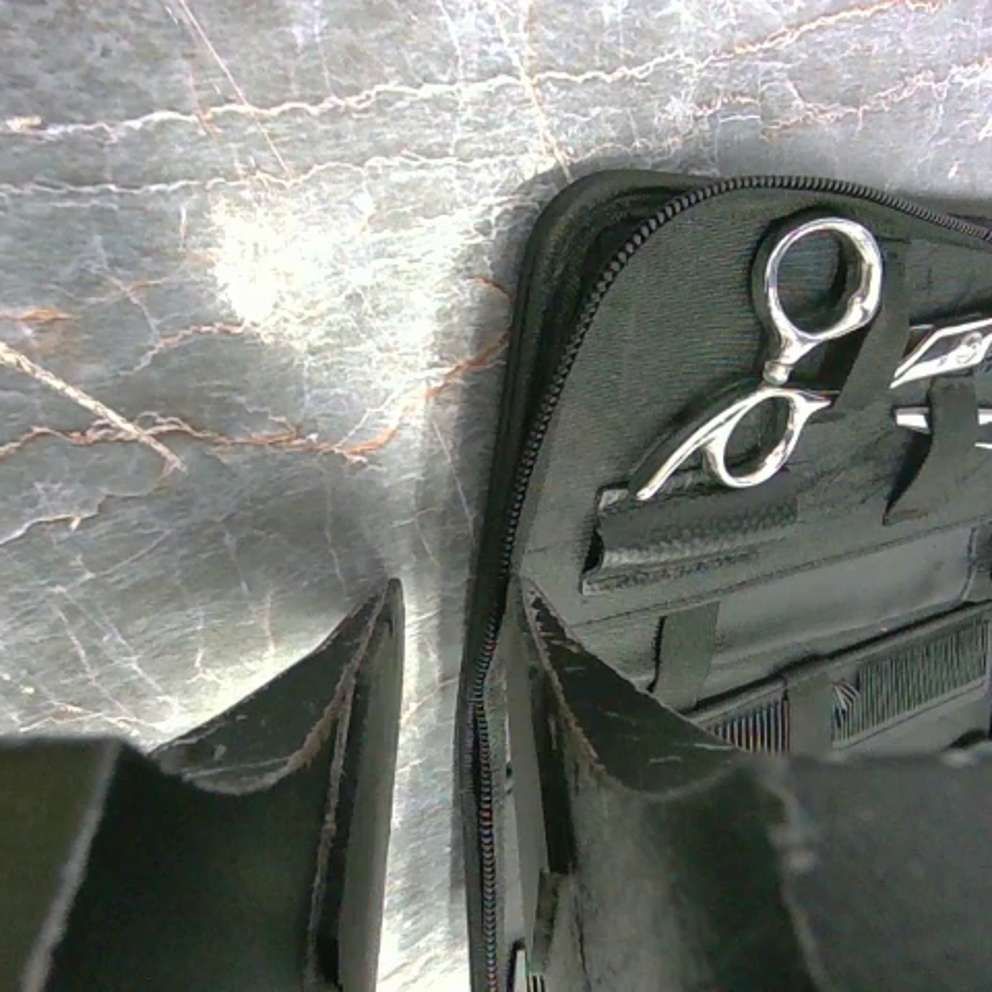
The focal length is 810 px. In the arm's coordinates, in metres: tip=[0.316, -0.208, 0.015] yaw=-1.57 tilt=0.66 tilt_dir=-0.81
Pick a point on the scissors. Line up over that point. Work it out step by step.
Scissors: pixel (949, 350)
Spot straight below the gripper: (433, 580)
Offset right in the image: about 0.130 m
Offset up in the image: about 0.031 m
Image right, in the arm's axes = (cos(yaw), sin(yaw)) = (cos(-1.57), sin(-1.57)) = (0.001, -1.000)
Image up, in the arm's axes = (-sin(yaw), cos(yaw)) = (1.000, 0.001)
Move = offset right * image right + offset up * image up = 0.130 * (0.001, -1.000) + 0.031 * (1.000, 0.001) = (0.031, -0.130) m
Target = tip + move = (0.316, -0.208) + (0.031, -0.130) = (0.347, -0.338) m
Distance to move = sqrt(0.031^2 + (-0.130)^2) = 0.134 m
Already lined up (within 0.02 m)? 0.134 >= 0.02, so no
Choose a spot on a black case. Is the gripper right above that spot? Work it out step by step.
Black case: pixel (833, 608)
Spot straight below the gripper: (433, 580)
Offset right in the image: about 0.122 m
Offset up in the image: about -0.043 m
Image right, in the arm's axes = (cos(yaw), sin(yaw)) = (cos(-1.57), sin(-1.57)) = (0.001, -1.000)
Image up, in the arm's axes = (-sin(yaw), cos(yaw)) = (1.000, 0.001)
Move = offset right * image right + offset up * image up = 0.122 * (0.001, -1.000) + (-0.043) * (1.000, 0.001) = (-0.043, -0.122) m
Target = tip + move = (0.316, -0.208) + (-0.043, -0.122) = (0.273, -0.330) m
Distance to move = sqrt((-0.043)^2 + (-0.122)^2) = 0.129 m
Lined up (within 0.02 m)? 0.129 >= 0.02, so no
